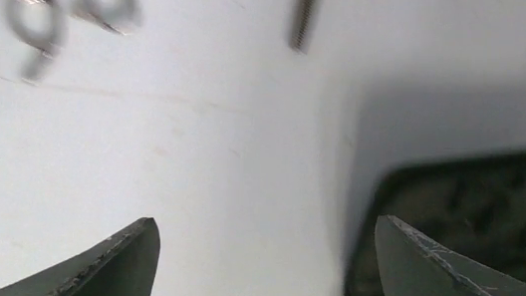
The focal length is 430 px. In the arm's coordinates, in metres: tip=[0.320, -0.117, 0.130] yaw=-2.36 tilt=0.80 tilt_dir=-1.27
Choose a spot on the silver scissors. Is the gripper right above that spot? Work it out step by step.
Silver scissors: pixel (117, 19)
Where the gripper would land: (182, 172)
Offset right in the picture: about -0.032 m
Offset up in the picture: about 0.085 m
Picture right, in the arm's axes = (cos(yaw), sin(yaw)) = (cos(-2.36), sin(-2.36)) = (-0.710, -0.704)
Picture up, in the arm's axes = (-sin(yaw), cos(yaw)) = (0.704, -0.710)
Move = offset right * picture right + offset up * picture up = -0.032 * (-0.710, -0.704) + 0.085 * (0.704, -0.710) = (0.083, -0.038) m
Target = tip + move = (0.320, -0.117) + (0.083, -0.038) = (0.403, -0.155) m
Distance to move = sqrt(0.083^2 + (-0.038)^2) = 0.091 m
Lined up (within 0.02 m)? 0.091 >= 0.02, so no
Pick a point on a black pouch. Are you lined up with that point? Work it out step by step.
Black pouch: pixel (477, 200)
Where the gripper would land: (182, 172)
Offset right in the picture: about 0.222 m
Offset up in the picture: about -0.036 m
Picture right, in the arm's axes = (cos(yaw), sin(yaw)) = (cos(-2.36), sin(-2.36)) = (-0.710, -0.704)
Picture up, in the arm's axes = (-sin(yaw), cos(yaw)) = (0.704, -0.710)
Move = offset right * picture right + offset up * picture up = 0.222 * (-0.710, -0.704) + (-0.036) * (0.704, -0.710) = (-0.183, -0.131) m
Target = tip + move = (0.320, -0.117) + (-0.183, -0.131) = (0.137, -0.248) m
Distance to move = sqrt((-0.183)^2 + (-0.131)^2) = 0.225 m
Lined up (within 0.02 m)? 0.225 >= 0.02, so no
